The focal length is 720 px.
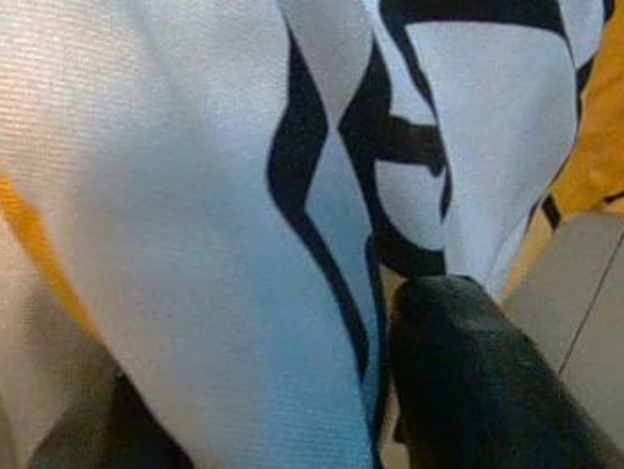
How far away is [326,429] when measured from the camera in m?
0.06

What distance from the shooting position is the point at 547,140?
156 millimetres

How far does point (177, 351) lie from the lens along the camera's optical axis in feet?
0.19

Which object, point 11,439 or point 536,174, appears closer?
point 11,439

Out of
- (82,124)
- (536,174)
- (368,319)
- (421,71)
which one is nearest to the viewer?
(82,124)

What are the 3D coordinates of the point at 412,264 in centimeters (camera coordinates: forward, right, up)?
(10.7, 1.5, -0.4)

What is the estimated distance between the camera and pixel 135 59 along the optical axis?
57mm

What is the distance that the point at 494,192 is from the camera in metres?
0.14

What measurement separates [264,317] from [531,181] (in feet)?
0.37

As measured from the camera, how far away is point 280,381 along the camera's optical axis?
0.201 feet

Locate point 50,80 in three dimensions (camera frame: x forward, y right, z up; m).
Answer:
(0.056, -0.021, 0.012)

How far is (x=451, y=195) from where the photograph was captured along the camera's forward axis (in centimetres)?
12.5

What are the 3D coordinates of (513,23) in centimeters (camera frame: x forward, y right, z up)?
(12.8, 3.5, 3.7)

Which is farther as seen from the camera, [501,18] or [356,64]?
[501,18]

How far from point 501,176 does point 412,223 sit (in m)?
0.04

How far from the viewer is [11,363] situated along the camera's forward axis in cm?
8.3

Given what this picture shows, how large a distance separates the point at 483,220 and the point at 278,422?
89mm

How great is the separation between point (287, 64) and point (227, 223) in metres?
0.02

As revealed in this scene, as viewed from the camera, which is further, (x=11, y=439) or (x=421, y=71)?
(x=421, y=71)

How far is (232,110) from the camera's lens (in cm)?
6.4

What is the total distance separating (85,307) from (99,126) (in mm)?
15

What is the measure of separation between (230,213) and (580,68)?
125mm

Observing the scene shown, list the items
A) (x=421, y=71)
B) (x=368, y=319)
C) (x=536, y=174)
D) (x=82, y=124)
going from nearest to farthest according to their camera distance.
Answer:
1. (x=82, y=124)
2. (x=368, y=319)
3. (x=421, y=71)
4. (x=536, y=174)
